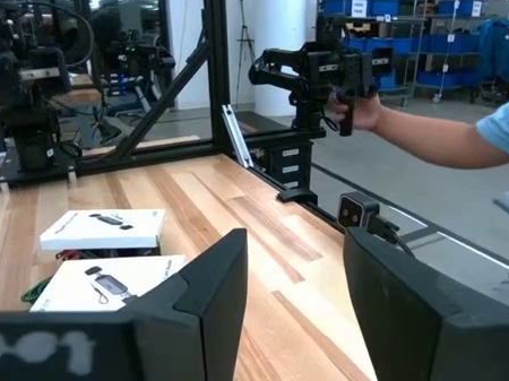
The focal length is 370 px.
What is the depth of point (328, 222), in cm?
51.3
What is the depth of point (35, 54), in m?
0.48
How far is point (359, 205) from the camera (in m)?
0.45
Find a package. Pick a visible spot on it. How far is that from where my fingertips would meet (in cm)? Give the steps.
Where the fingertips would meet: pixel (299, 245), depth ≈ 11.0 cm
Package: pixel (88, 228), depth ≈ 38.6 cm
Ahead = object depth - fingertip depth = 38.6 - 11.0 = 27.6 cm
Right of the fingertips ≈ -19.8 cm
Down from the fingertips ≈ 3.2 cm
Total distance = √(ahead² + right² + down²) = √(27.6² + (-19.8)² + 3.2²) = 34.1 cm
